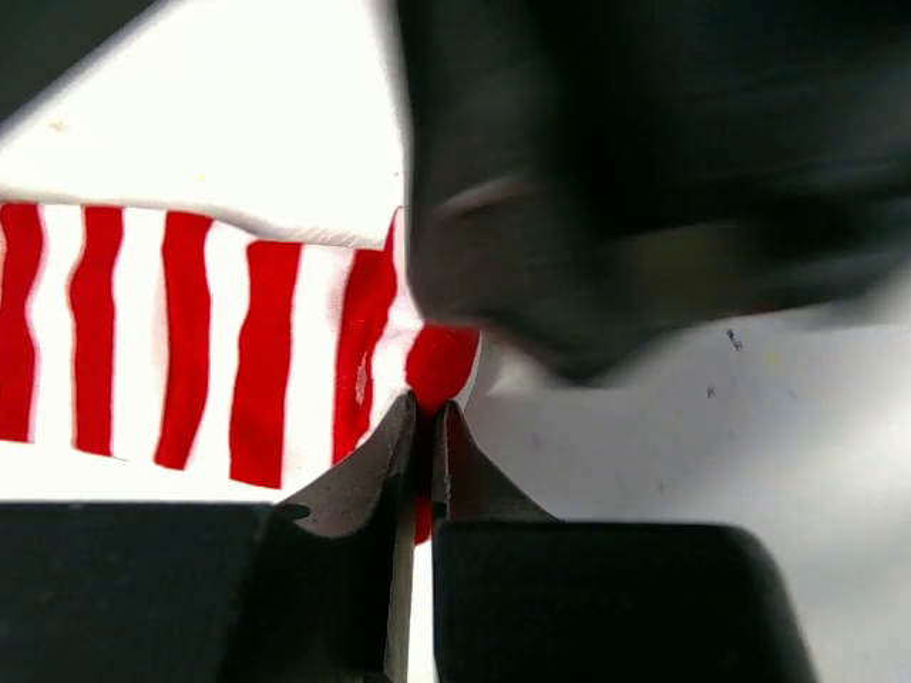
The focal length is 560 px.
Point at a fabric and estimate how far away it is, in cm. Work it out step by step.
Location: (172, 340)
Edge pixels: (235, 480), (240, 231)
Size in pixels = √((240 - 235)² + (480 - 231)²) = 249 px
Real size ≈ 7.7 cm
Depth = focal length × real size / size in pixels = 560 × 7.7 / 249 = 17.3 cm
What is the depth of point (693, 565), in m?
0.032
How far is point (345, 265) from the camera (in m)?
0.166
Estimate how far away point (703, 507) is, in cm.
16.0
